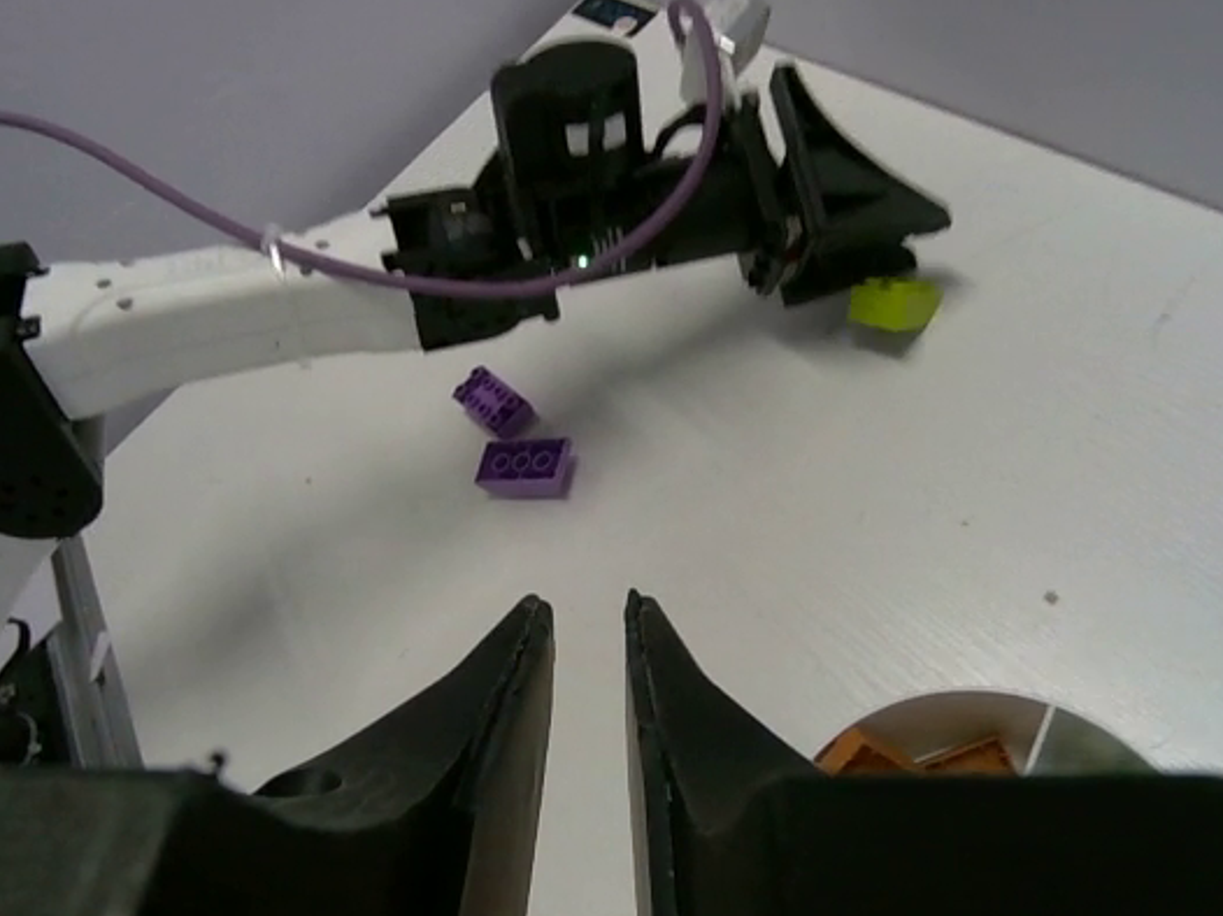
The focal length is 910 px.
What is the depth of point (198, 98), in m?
0.777
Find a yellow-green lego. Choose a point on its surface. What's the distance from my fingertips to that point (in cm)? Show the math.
Where the fingertips would meet: pixel (589, 615), depth ≈ 14.9 cm
Yellow-green lego: pixel (896, 301), depth ≈ 50.8 cm
Ahead = object depth − fingertip depth = 50.8 − 14.9 = 35.9 cm
Right of the fingertips ≈ 15.6 cm
Down from the fingertips ≈ -13.5 cm
Distance = √(ahead² + right² + down²) = √(35.9² + 15.6² + (-13.5)²) = 41.4 cm
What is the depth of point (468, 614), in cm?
56.8
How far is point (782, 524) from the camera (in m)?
0.499
